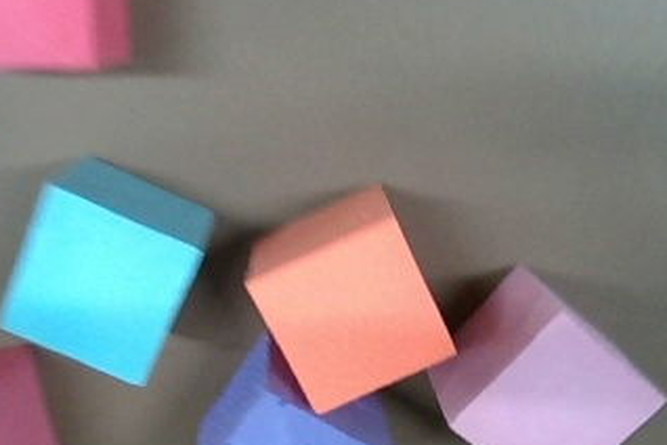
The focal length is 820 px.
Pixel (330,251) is 6.2 centimeters above the table.
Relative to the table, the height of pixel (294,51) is 0.0 centimeters.
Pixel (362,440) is 5.6 centimeters above the table.
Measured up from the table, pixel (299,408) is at 6.0 centimeters.
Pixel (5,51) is 6.0 centimeters above the table.
